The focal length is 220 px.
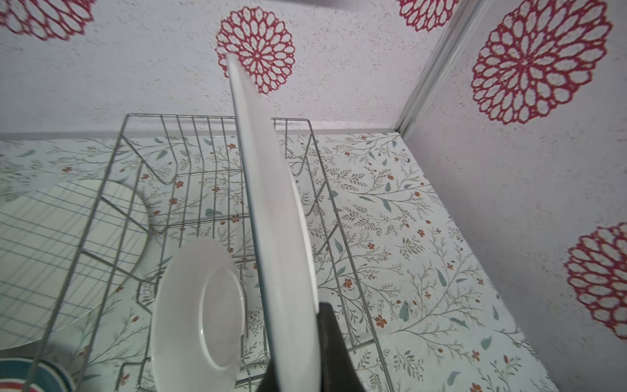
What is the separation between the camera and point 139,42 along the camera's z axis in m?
0.420

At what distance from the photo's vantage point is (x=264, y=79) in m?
0.529

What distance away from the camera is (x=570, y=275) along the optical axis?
37.5 centimetres

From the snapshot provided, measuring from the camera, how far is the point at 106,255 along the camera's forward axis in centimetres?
35.6

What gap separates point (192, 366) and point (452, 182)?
0.639 metres

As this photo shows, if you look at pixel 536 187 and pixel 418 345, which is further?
pixel 536 187

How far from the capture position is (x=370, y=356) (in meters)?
0.338

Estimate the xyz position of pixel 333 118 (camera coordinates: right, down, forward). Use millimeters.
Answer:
(66, -205, 660)

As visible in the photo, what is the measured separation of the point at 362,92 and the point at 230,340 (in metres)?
0.604

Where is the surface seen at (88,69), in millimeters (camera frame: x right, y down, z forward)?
(-441, -226, 432)

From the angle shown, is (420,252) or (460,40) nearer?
(420,252)

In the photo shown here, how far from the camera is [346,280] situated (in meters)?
0.399

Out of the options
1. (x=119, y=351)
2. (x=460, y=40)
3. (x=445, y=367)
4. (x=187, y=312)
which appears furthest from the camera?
(x=460, y=40)

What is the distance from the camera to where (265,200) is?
2.72 inches

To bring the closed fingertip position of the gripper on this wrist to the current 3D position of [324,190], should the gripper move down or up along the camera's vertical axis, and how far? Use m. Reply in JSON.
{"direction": "up", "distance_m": 0.052}

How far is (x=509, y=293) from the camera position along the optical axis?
1.523ft

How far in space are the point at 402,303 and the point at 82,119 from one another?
772 mm

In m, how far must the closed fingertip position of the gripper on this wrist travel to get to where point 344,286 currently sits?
0.322

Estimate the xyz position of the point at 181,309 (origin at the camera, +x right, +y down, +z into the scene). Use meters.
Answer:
(-0.120, 0.102, 0.201)

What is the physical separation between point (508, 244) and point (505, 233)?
0.022 metres

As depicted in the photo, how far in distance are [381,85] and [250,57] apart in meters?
0.353

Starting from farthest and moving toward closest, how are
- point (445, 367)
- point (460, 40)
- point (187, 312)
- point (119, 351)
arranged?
point (460, 40) > point (445, 367) > point (119, 351) > point (187, 312)

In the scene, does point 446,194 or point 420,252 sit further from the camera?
point 446,194

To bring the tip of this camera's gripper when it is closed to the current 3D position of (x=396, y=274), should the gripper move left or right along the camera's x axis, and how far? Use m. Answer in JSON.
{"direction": "right", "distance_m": 0.165}

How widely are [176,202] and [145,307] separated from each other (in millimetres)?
180

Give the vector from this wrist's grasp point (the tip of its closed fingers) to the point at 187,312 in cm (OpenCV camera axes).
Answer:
(-11.4, 5.6, 11.0)

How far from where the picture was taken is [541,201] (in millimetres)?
406
